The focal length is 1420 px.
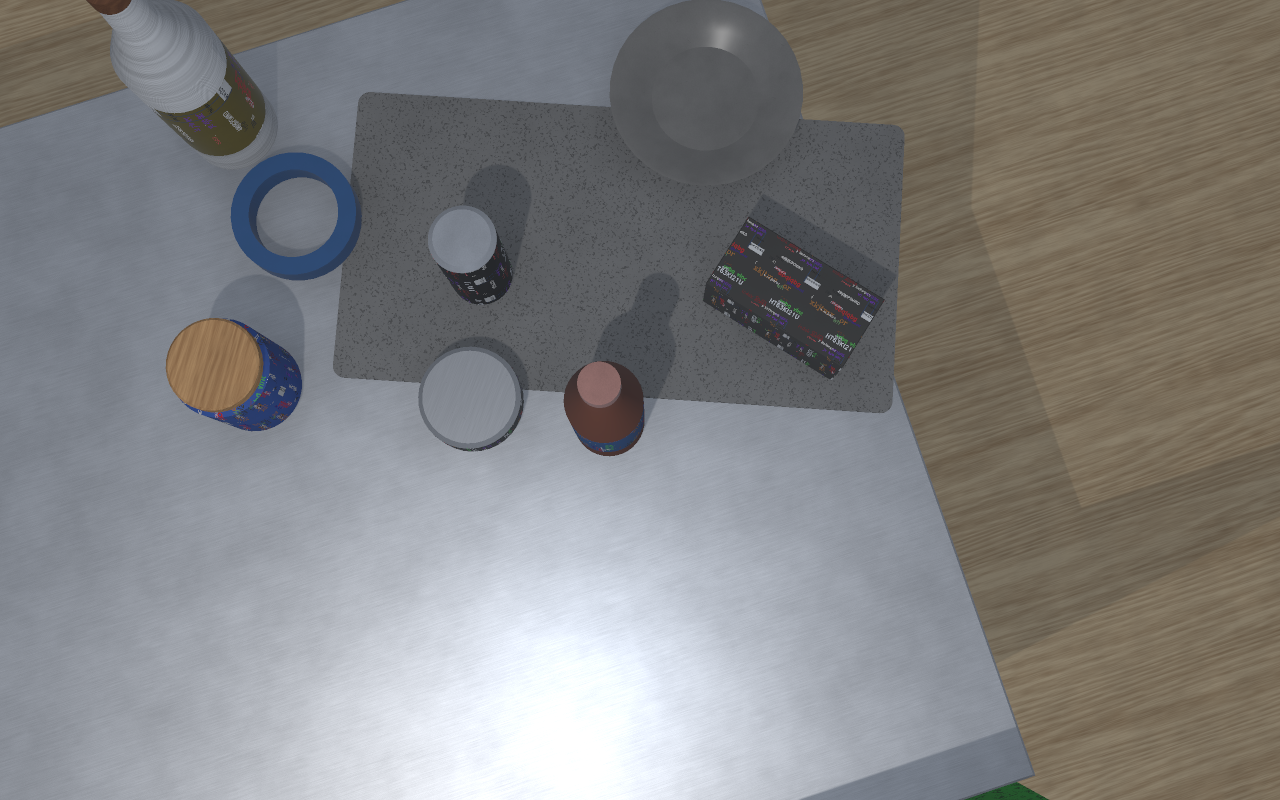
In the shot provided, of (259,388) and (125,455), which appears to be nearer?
(259,388)

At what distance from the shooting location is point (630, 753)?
1165mm

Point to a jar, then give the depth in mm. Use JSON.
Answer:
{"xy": [233, 374], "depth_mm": 1078}

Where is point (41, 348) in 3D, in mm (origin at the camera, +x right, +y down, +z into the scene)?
(-512, -44, 1212)

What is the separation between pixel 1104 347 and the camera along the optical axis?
2114mm

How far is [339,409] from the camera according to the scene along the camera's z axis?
3.947ft

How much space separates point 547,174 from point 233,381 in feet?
1.074

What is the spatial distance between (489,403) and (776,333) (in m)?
0.242

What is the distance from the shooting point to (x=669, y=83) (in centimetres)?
123.1

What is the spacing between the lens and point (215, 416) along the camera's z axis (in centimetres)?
109.4

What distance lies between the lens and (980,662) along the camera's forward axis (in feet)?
3.845

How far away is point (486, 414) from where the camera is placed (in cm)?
116.4

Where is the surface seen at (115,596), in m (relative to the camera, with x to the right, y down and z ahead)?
(-0.439, 0.164, 1.185)

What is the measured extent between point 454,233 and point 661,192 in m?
0.219

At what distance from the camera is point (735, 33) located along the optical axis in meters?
1.228

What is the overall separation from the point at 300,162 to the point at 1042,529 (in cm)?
130.2

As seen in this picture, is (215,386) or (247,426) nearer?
(215,386)

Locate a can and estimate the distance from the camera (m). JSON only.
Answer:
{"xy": [471, 399], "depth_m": 1.166}
